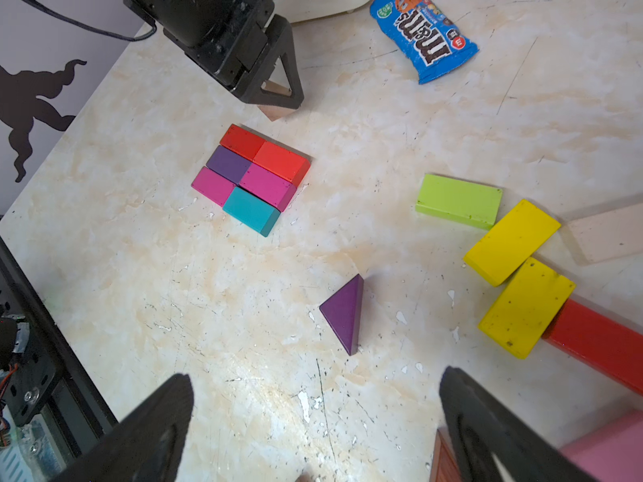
Depth estimate for the spot at (365,158), please. Tell me briefly.
=> 27.9 centimeters or so.
Say how much deeper the spot at (179,242) sits than the spot at (461,225). Tell me briefly.
=> Close to 8.8 centimeters.
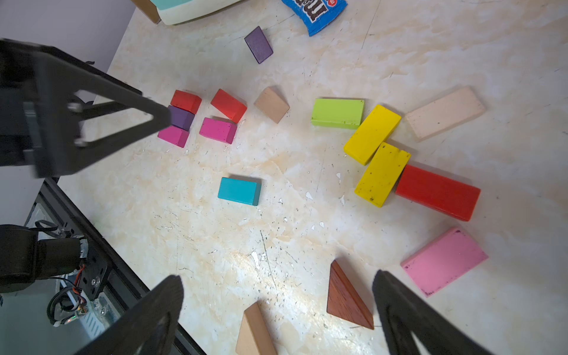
Depth estimate for the spot at (227,343), please. Tell me briefly.
=> 25.6 centimeters or so.
